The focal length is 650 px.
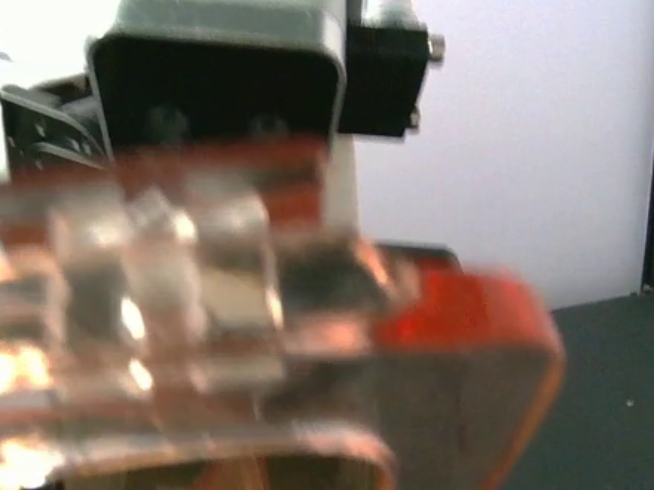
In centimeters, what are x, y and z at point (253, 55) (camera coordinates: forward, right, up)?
(10.5, -1.2, 3.1)

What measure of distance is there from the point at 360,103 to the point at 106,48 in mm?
48

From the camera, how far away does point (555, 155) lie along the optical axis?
820mm

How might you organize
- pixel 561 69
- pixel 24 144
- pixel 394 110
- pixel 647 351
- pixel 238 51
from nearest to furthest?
pixel 238 51
pixel 394 110
pixel 24 144
pixel 647 351
pixel 561 69

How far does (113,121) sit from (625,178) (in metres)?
0.844

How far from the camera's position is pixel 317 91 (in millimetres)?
111

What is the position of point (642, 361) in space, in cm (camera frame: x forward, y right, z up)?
(70.7, 34.1, -12.6)

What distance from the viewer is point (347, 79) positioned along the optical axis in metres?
0.122

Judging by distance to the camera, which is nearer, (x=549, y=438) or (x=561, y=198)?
(x=549, y=438)

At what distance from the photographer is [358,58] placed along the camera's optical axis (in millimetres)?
118

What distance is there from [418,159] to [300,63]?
70.3 centimetres

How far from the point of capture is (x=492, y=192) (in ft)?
2.709

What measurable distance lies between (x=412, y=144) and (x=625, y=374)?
0.349 metres

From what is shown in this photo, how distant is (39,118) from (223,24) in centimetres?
16.6

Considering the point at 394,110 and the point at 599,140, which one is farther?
the point at 599,140

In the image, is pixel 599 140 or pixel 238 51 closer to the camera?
pixel 238 51

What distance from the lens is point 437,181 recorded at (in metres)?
0.810

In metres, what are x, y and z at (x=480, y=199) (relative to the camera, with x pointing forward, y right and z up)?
(0.827, 0.194, 0.057)

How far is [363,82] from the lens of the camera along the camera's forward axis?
0.400 ft

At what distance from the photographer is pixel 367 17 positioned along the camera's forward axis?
123 millimetres

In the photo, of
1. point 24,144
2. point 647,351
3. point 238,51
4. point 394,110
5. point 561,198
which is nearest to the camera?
point 238,51

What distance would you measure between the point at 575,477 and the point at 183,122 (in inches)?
21.84

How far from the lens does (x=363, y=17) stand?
0.123 meters
